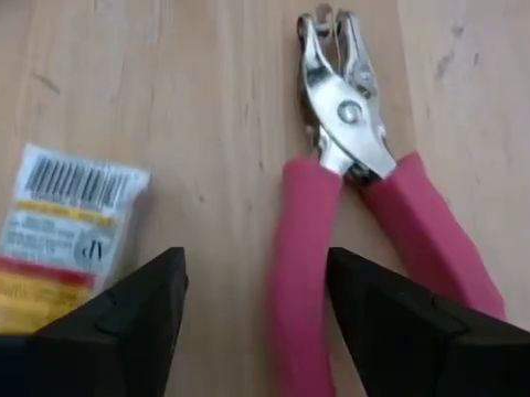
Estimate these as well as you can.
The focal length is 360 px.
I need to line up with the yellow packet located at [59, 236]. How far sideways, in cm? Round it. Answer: 5 left
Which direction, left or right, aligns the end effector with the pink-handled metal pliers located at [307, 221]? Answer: right
